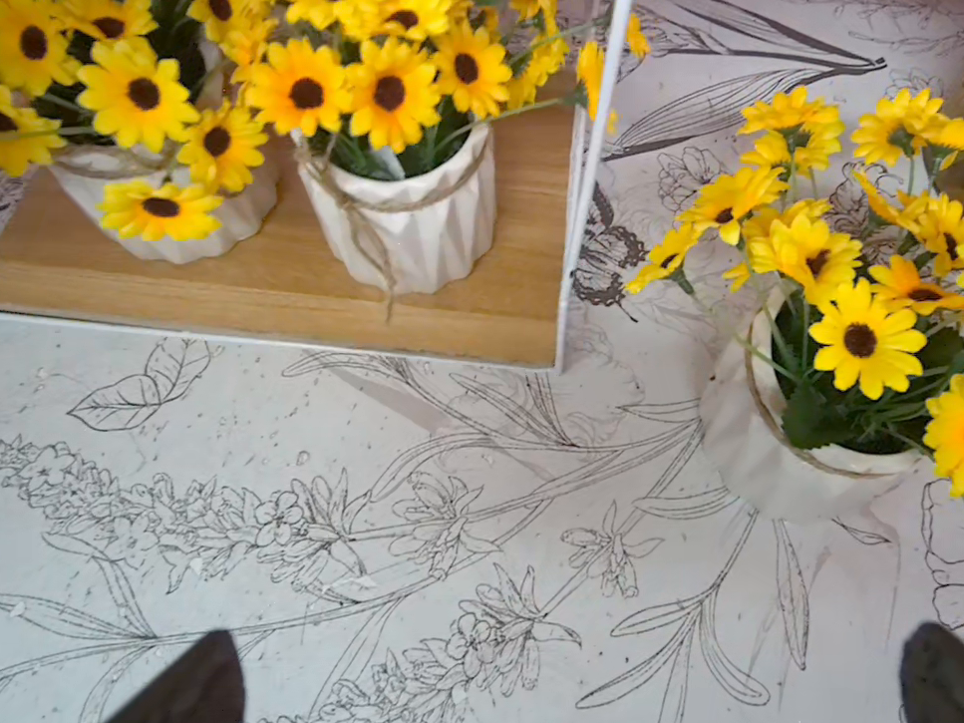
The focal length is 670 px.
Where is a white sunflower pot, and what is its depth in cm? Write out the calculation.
Location: (420, 224)
Endpoints: (325, 239), (495, 199)
Size in the image = sqrt((495 - 325)**2 + (239 - 199)**2) = 175 px
Actual size ~ 8.1 cm
Depth = focal length * actual size / size in the image = 670 * 8.1 / 175 = 31.0 cm
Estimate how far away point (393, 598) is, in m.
0.292
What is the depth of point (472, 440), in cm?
32.7
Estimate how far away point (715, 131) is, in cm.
43.4
